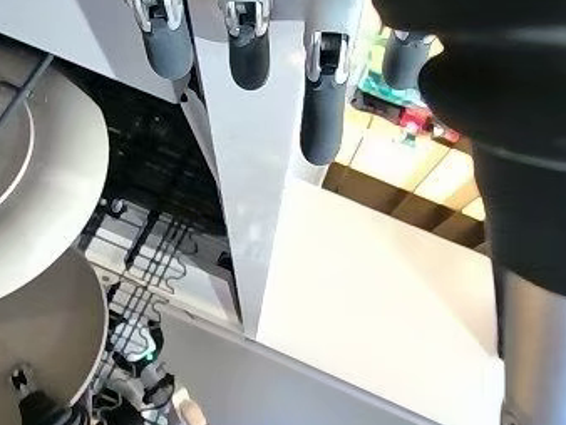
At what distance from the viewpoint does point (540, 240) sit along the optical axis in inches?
3.04

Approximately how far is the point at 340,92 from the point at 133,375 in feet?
3.70

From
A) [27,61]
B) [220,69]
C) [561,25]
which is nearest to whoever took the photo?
[561,25]

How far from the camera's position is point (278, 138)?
246mm

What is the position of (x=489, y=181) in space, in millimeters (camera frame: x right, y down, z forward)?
(31, -5, 78)

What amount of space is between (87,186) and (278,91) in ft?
0.69

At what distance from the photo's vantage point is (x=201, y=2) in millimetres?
168

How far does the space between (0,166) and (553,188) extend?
1.203ft

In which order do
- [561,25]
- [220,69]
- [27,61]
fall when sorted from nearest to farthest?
1. [561,25]
2. [220,69]
3. [27,61]

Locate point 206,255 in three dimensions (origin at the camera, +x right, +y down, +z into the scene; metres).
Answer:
(-0.133, 0.074, 0.912)

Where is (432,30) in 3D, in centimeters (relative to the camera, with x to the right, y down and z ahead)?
(1.9, -2.3, 6.6)

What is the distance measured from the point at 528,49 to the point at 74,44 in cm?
28.2

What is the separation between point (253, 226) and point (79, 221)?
0.412 feet

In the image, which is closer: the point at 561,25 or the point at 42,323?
the point at 561,25

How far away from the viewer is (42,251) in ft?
1.15

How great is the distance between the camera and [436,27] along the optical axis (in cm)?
6.5

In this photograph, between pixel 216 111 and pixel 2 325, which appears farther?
pixel 2 325

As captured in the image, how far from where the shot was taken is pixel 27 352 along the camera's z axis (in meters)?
0.52

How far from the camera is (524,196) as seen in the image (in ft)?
0.24

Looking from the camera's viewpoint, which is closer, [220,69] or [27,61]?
[220,69]

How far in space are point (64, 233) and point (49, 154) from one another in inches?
2.23

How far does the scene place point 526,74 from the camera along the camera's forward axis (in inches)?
2.41

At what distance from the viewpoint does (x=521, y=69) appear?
0.06m
